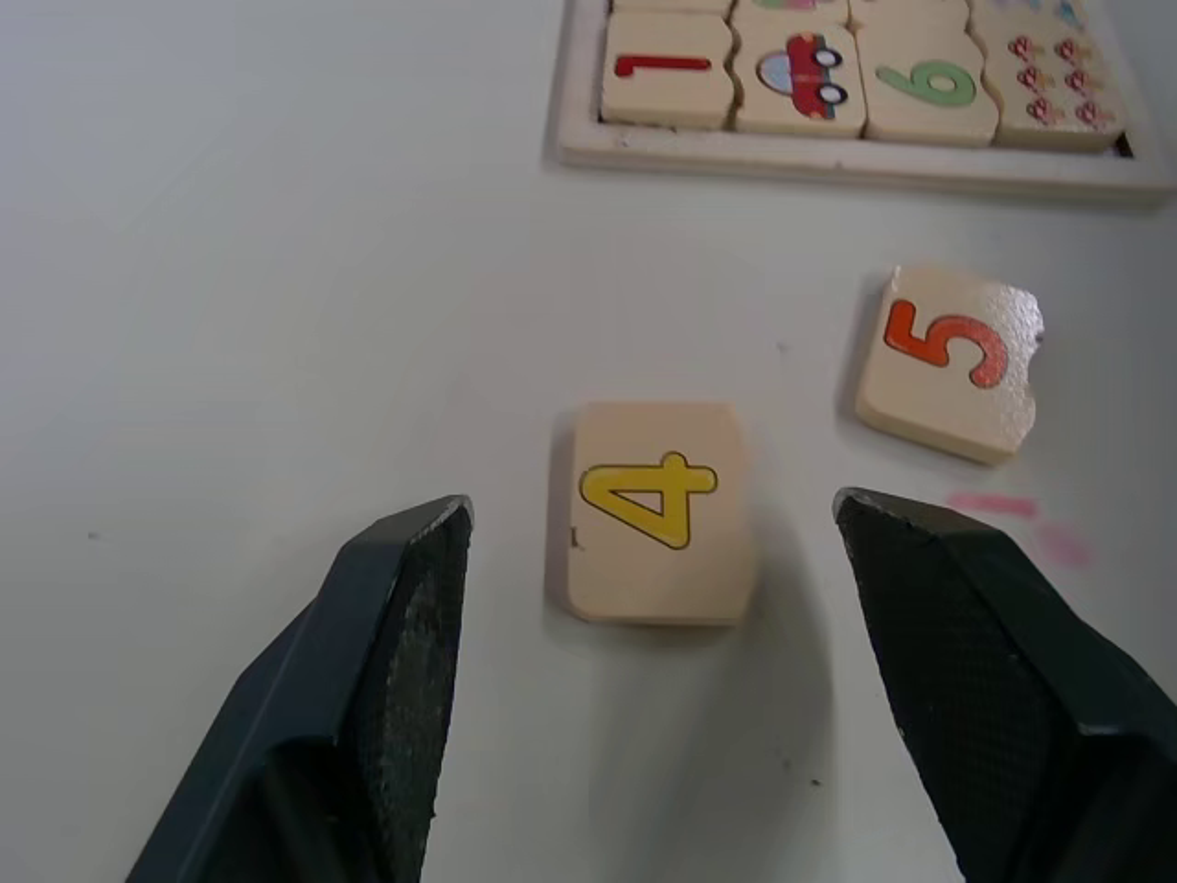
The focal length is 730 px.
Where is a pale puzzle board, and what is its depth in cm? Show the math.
Pixel: (990, 96)
Opposite edges: (564, 62), (1142, 104)
Size in the image = √((1142 − 564)² + (104 − 62)²) = 580 px
Actual size ≈ 13.0 cm
Depth = focal length × actual size ÷ size in the image = 730 × 13.0 ÷ 580 = 16.4 cm
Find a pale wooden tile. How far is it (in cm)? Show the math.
Pixel: (953, 341)
Opposite edges: (873, 338), (1027, 382)
Size in the image = √((1027 − 873)² + (382 − 338)²) = 160 px
Actual size ≈ 2.7 cm
Depth = focal length × actual size ÷ size in the image = 730 × 2.7 ÷ 160 = 12.3 cm
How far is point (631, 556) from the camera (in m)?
0.108
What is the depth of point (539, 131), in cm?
15.3
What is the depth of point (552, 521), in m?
0.112
